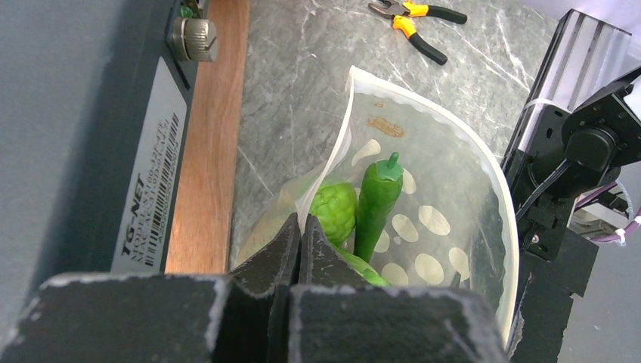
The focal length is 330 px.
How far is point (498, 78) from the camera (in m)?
0.446
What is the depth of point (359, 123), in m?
0.196
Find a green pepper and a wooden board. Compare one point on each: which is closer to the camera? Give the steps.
Green pepper: pixel (381, 185), depth ~ 24.0 cm
Wooden board: pixel (199, 243), depth ~ 33.7 cm
Comparison: 24.0 < 33.7
Answer: green pepper
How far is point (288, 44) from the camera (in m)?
0.440
